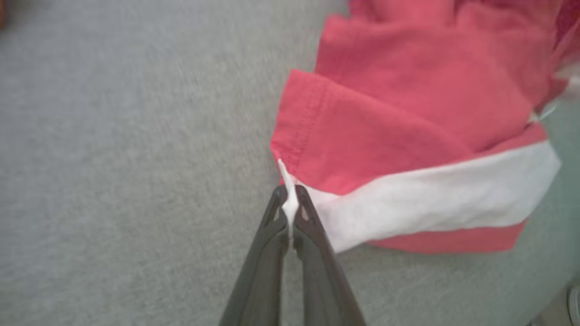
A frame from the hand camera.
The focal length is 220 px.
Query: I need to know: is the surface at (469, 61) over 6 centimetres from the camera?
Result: Yep.
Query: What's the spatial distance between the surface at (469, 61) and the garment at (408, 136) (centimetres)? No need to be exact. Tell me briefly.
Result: distance from the surface at (469, 61) to the garment at (408, 136) is roughly 5 centimetres
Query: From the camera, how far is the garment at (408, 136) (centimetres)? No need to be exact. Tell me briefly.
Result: The garment at (408, 136) lies at roughly 10 centimetres from the camera.
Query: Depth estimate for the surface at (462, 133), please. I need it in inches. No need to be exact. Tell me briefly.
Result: Seen from the camera, the surface at (462, 133) lies at a depth of 4 inches.
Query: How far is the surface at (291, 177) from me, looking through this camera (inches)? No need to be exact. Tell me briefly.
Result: Along the camera's viewing axis, the surface at (291, 177) is 4 inches out.
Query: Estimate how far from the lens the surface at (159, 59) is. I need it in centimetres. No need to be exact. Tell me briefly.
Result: The depth of the surface at (159, 59) is 13 centimetres.
